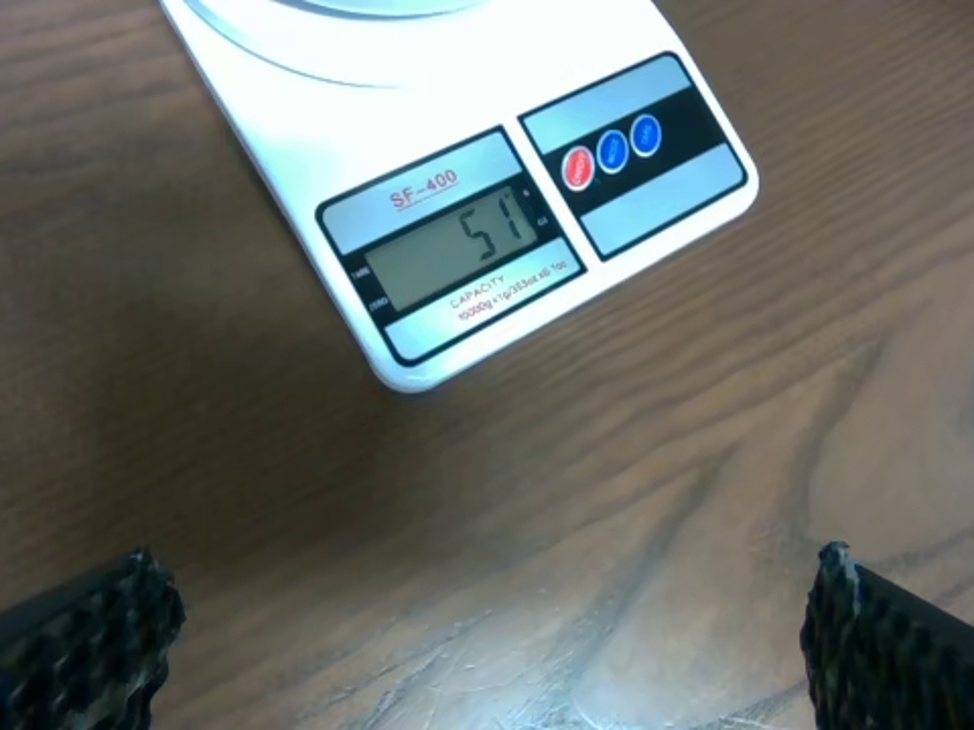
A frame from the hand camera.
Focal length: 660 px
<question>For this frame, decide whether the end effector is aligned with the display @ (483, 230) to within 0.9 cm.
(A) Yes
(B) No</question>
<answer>(B) No</answer>
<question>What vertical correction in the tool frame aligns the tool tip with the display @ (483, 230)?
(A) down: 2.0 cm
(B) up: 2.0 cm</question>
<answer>(B) up: 2.0 cm</answer>
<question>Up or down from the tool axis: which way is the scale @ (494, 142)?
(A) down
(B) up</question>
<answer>(B) up</answer>
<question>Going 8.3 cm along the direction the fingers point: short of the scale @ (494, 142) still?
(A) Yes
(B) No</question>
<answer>(A) Yes</answer>
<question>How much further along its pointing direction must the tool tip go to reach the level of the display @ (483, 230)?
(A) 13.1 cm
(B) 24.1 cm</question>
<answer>(A) 13.1 cm</answer>
